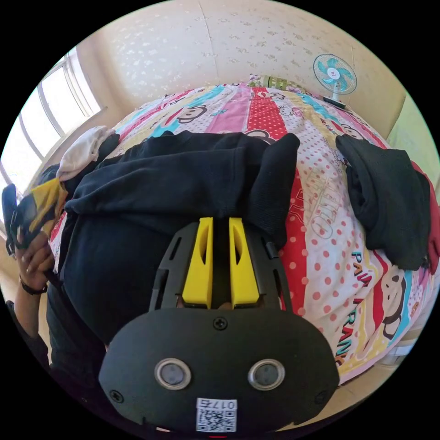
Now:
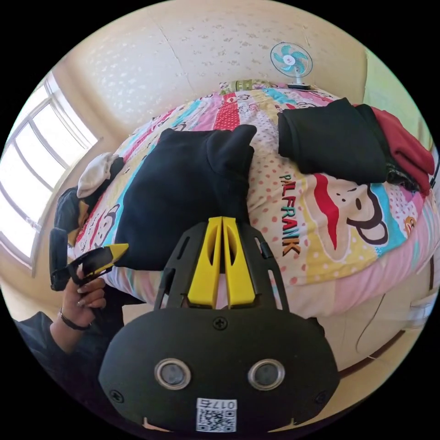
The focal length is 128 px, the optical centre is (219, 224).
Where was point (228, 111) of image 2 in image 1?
[265, 107]
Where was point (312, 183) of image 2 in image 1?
[378, 275]
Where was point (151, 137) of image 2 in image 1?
[159, 115]
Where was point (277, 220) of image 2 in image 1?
[340, 330]
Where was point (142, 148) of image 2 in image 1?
[144, 128]
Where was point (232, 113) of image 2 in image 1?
[271, 112]
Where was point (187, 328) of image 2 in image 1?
on the gripper
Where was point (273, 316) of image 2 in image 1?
on the gripper
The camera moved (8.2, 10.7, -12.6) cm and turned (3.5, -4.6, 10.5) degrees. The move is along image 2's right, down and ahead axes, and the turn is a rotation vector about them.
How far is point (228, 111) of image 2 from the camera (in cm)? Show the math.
Match in image 1: (265, 107)
Lens distortion: too large to triangulate
Depth by eye: about 51.1 cm
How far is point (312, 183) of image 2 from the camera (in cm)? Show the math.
Match in image 1: (378, 275)
Lens distortion: too large to triangulate
Depth by eye: about 18.5 cm
